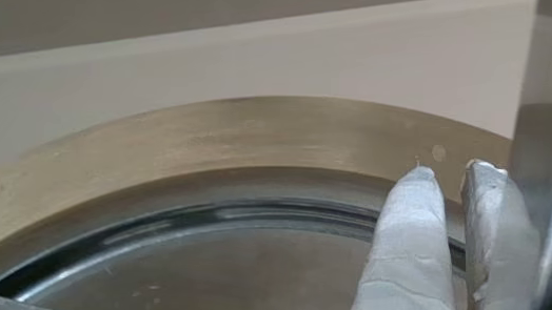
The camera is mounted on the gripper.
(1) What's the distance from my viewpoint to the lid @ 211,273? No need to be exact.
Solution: 21 cm
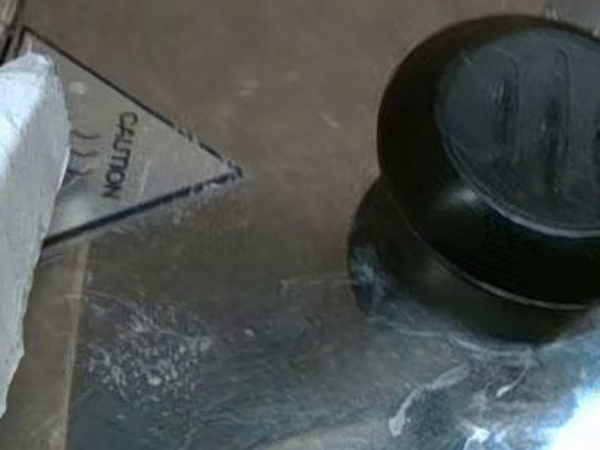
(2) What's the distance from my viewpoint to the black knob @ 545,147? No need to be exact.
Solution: 12 cm
